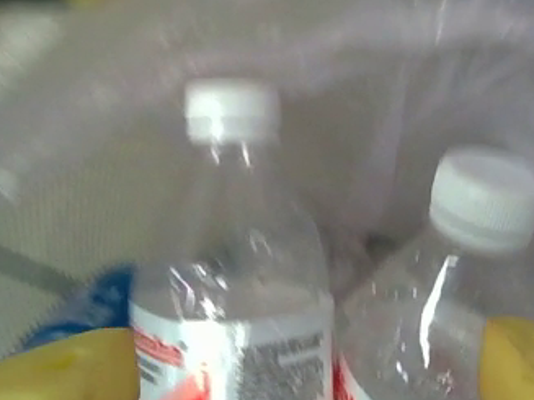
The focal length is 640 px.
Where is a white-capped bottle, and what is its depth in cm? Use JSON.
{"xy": [231, 320], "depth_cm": 18.3}
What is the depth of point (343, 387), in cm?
20.0
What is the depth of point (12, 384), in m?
0.073
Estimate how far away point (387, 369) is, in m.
0.196
